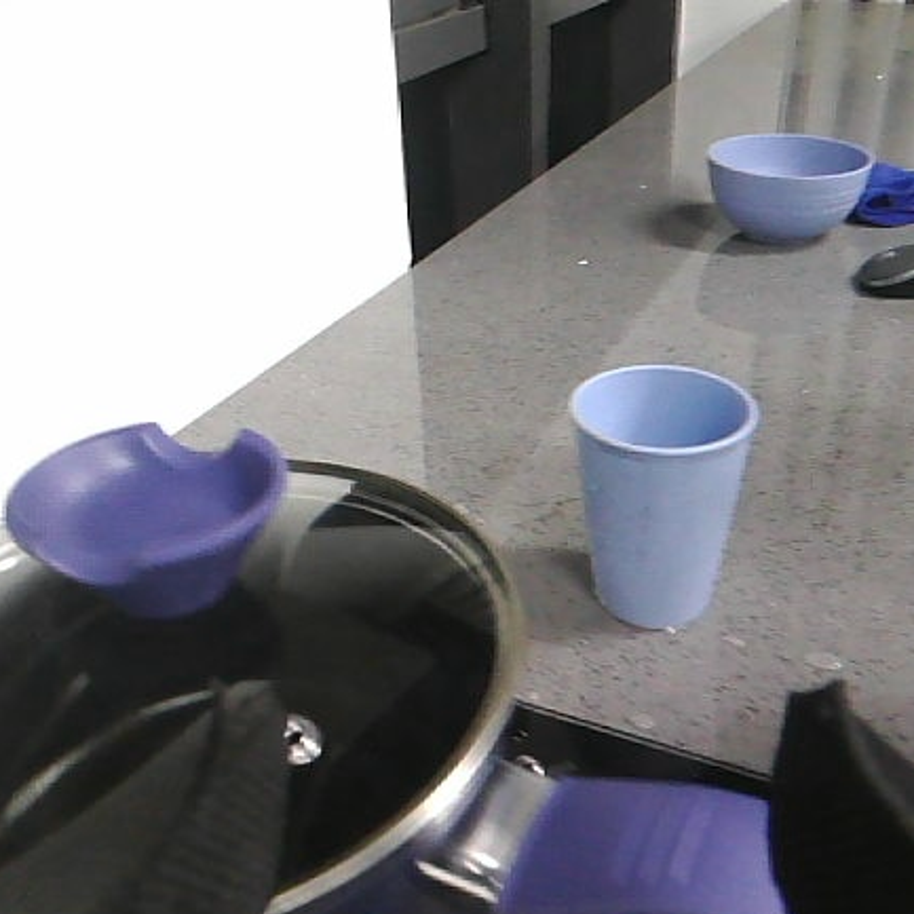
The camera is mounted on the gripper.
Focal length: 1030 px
breadth of the ribbed light-blue cup at column 663, row 431: 7.3 cm.
camera range to the ribbed light-blue cup at column 663, row 431: 50.5 cm.
the lid vs the blue cloth nearer camera: The lid.
length (the ribbed light-blue cup at column 663, row 431): 12.2 cm.
